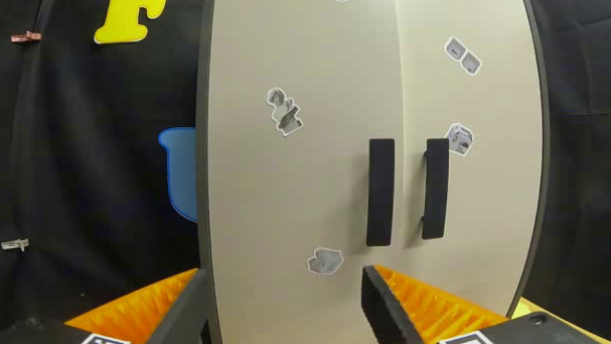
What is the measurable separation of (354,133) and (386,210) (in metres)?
0.11

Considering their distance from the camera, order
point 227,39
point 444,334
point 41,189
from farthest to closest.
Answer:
point 41,189 > point 227,39 > point 444,334

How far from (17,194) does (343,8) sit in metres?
0.96

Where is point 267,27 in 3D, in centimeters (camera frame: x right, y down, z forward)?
(-4.8, -20.7, 36.9)

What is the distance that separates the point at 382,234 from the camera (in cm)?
36.1

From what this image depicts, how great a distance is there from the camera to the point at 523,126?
414 mm

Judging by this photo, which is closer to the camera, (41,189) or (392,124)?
(392,124)

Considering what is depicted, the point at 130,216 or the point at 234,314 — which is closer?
the point at 234,314

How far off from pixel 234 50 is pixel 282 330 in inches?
17.54

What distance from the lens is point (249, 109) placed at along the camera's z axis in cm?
38.2

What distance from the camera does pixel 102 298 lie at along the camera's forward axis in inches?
31.61

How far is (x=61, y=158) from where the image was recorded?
0.74 meters

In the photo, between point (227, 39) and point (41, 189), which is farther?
point (41, 189)

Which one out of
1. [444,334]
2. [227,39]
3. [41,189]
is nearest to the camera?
[444,334]

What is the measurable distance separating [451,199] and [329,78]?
247 mm

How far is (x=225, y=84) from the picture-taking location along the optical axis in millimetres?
380

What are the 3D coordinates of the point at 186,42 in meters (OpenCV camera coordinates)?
(-0.339, -0.407, 0.800)

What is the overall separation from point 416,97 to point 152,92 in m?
0.71

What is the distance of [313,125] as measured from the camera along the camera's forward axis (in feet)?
1.25

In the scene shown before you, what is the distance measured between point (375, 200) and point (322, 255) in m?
0.11

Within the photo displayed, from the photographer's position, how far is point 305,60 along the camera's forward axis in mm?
373

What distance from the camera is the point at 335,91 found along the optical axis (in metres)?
0.38

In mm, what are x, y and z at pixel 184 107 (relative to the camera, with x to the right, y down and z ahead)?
(-330, -192, 817)
